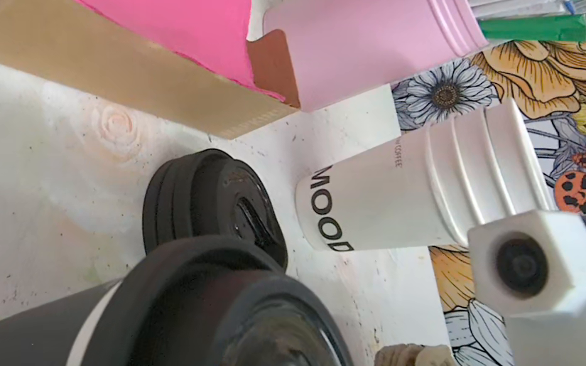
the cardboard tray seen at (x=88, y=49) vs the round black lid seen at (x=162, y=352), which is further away The cardboard tray is deeper.
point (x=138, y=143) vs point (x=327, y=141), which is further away Point (x=327, y=141) is deeper.
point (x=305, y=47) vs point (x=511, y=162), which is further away Point (x=305, y=47) is deeper.
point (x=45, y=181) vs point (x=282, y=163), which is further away Point (x=282, y=163) is deeper.
